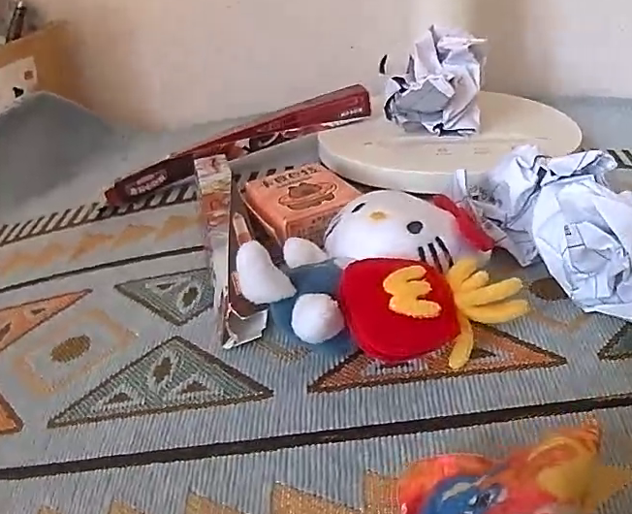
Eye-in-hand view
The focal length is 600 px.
Could you tell me how far apart the paper ball seen at (436,80) and the cat toy seen at (381,263) really are? No need to be exact. Reply in plain English.
About 15 cm apart.
Is the paper ball seen at (436,80) more than 20 cm from where the picture was taken? Return a boolean.
True
Can you tell how far the point at (434,385) is from the camera? No need to be exact. Reply in plain English.
The camera is 19 cm from the point at (434,385).
Check whether the distance from the camera to the point at (75,337) is below 60 cm. Return a boolean.
True
Tell me the distance from the viewpoint to the cat toy seen at (381,263). No need to be exact. Reply in plain English.
It's 19 cm away.
